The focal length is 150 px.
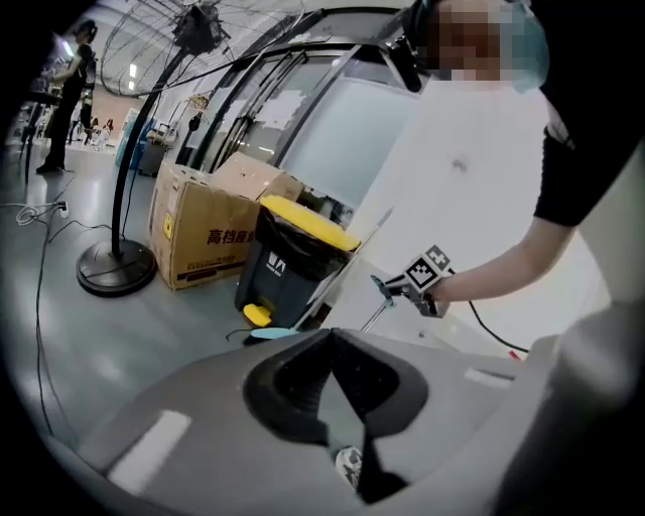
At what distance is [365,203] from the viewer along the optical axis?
74.2cm

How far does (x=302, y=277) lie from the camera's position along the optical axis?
506 mm

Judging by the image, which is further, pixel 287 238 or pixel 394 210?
pixel 394 210

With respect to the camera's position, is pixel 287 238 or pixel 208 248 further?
pixel 208 248

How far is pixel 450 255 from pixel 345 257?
0.581 metres

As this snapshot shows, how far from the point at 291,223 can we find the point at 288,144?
3.727 ft

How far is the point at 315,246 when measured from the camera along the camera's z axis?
44.8cm

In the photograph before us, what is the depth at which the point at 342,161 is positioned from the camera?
1.078 m

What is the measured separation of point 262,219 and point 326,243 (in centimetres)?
24.4

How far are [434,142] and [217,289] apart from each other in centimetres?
138.3

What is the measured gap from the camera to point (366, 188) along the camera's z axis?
1.049m

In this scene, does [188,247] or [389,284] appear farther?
[188,247]

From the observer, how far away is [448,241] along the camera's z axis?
2.102 feet

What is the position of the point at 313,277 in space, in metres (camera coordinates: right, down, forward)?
(-0.042, 0.065, 0.506)

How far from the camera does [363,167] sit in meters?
1.032

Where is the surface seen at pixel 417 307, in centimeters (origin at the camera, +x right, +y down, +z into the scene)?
(22.9, 12.4, 34.0)

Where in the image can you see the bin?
[286, 266]

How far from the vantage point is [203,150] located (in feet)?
4.980
